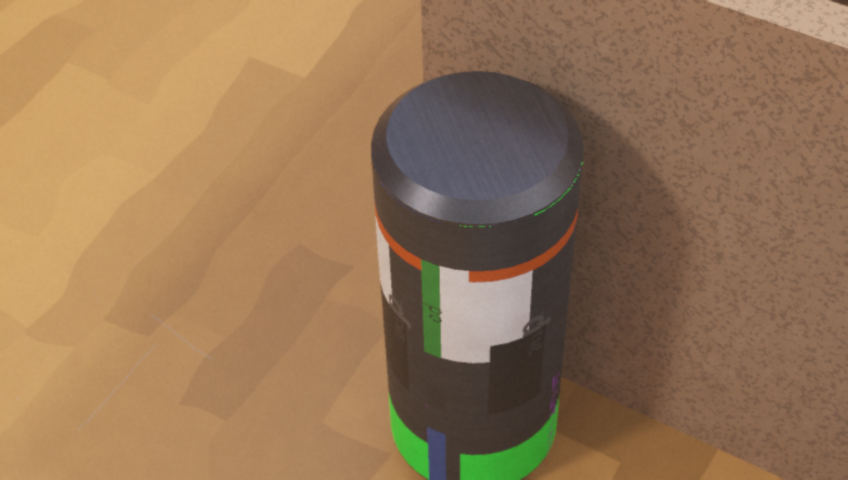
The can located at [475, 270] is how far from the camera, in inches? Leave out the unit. 13.0
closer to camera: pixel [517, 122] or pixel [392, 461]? pixel [517, 122]
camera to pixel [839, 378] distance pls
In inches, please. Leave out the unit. 14.6
